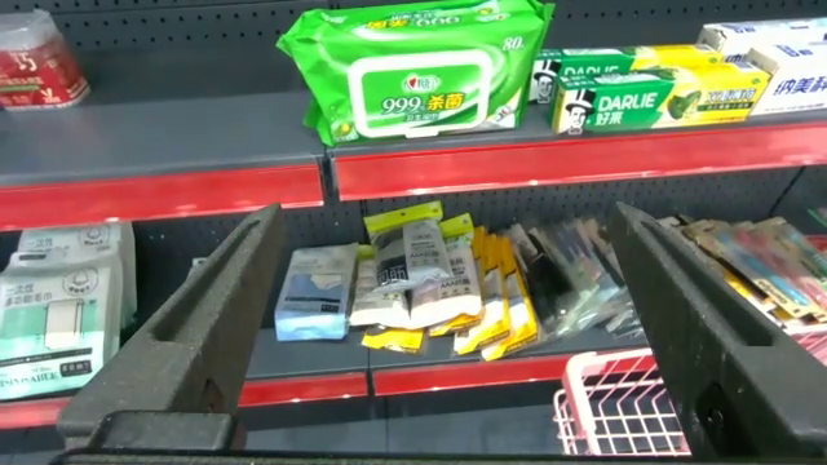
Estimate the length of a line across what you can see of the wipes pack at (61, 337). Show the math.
Actual size ≈ 22.0 cm
Endpoints: (61, 249), (61, 390)
Size in the image = 390 - 249 = 141 px
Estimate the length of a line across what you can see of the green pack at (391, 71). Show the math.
Actual size ≈ 18.3 cm
Endpoints: (305, 78), (533, 62)
Size in the image = √((533 - 305)² + (78 - 62)²) = 229 px
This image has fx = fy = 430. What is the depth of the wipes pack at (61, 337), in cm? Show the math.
Depth = focal length × actual size / size in the image = 430 × 22.0 / 141 = 67.1 cm
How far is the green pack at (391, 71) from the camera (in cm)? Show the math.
Depth = focal length × actual size / size in the image = 430 × 18.3 / 229 = 34.4 cm
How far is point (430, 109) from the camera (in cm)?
35.1
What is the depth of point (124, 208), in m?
0.388
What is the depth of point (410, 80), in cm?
33.2
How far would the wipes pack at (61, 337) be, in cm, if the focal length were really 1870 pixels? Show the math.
Depth = focal length × actual size / size in the image = 1870 × 22.0 / 141 = 291.8 cm
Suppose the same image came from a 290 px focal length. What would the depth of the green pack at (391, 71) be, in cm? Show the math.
Depth = focal length × actual size / size in the image = 290 × 18.3 / 229 = 23.2 cm
